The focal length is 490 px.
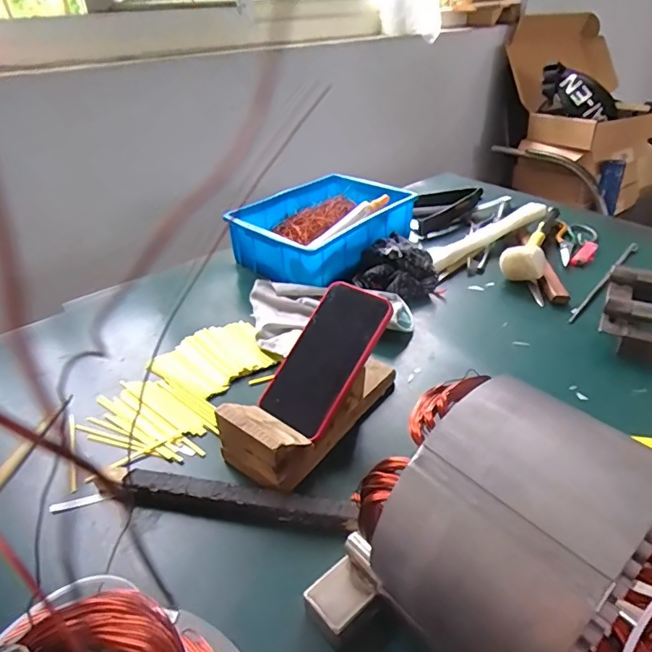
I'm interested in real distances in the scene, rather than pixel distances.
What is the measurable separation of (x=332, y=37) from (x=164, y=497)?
133.5cm

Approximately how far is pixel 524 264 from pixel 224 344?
0.455 metres

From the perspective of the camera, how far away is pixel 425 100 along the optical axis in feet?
5.296

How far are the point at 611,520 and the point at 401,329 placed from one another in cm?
43.3

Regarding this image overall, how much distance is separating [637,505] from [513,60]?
5.975 ft

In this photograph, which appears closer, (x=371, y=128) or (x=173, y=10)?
(x=173, y=10)

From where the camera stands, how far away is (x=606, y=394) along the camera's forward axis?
21.69 inches

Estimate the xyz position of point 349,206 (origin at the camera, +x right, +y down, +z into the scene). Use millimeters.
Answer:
(41, -211, 866)

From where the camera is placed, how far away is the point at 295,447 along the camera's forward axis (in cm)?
44.1

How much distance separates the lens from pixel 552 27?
1.676 metres

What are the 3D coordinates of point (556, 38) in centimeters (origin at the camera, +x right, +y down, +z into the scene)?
(79.3, -99.0, 169.4)

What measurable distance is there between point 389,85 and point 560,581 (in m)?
1.576

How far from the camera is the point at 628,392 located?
0.554 meters

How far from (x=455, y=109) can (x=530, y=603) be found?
5.703 feet

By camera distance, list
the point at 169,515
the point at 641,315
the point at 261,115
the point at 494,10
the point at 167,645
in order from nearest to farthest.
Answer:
the point at 167,645 → the point at 169,515 → the point at 641,315 → the point at 261,115 → the point at 494,10

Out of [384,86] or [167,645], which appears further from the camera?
[384,86]

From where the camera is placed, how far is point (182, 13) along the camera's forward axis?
1056 mm

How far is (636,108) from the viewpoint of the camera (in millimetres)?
1656

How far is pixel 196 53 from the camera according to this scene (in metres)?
1.127

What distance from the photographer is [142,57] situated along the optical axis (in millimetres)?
1006

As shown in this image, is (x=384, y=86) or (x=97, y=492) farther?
(x=384, y=86)

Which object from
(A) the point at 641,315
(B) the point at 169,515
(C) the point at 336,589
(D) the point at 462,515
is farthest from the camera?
(A) the point at 641,315

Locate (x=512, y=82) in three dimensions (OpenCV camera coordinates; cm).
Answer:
(62.8, -82.3, 165.9)
